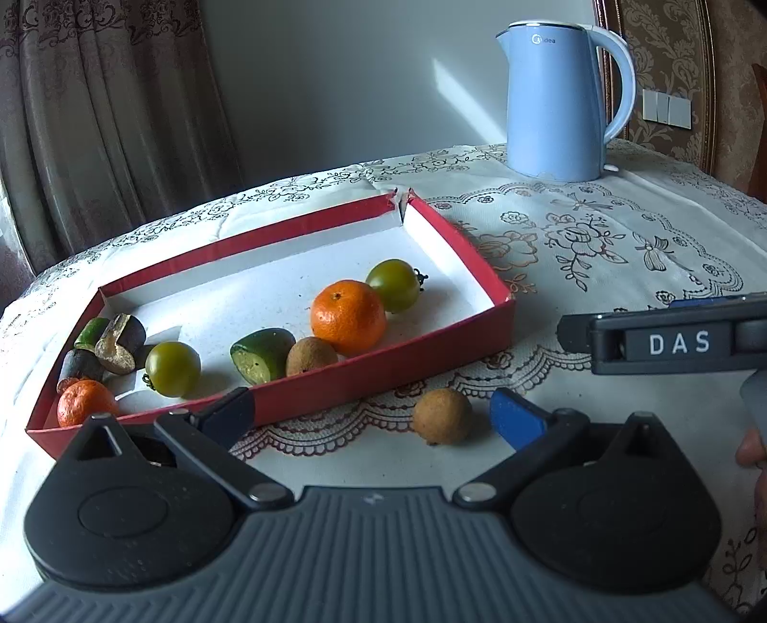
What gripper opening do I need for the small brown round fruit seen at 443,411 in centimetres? Roughly 2.5 centimetres
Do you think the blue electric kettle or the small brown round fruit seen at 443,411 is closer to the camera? The small brown round fruit
